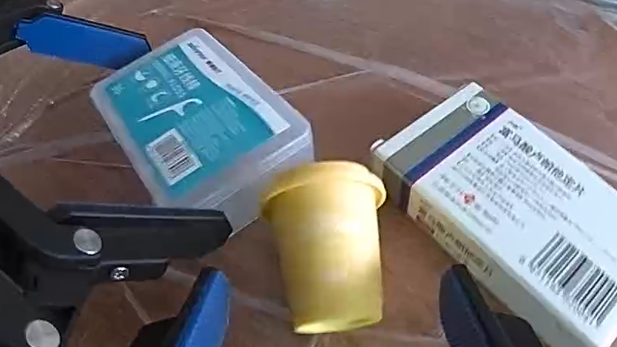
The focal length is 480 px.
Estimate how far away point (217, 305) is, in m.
0.103
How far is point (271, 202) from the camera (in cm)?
12.8
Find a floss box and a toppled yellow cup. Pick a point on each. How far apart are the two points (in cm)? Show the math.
Floss box: pixel (198, 117), depth ≈ 15.3 cm
Toppled yellow cup: pixel (329, 248), depth ≈ 11.9 cm
Gap across the image ≈ 5.7 cm
Depth gap = 15.3 − 11.9 = 3.4 cm
Straight-line distance = √(gap across the image² + depth gap²) = √(5.7² + 3.4²) = 6.6 cm
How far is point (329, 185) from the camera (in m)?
0.122
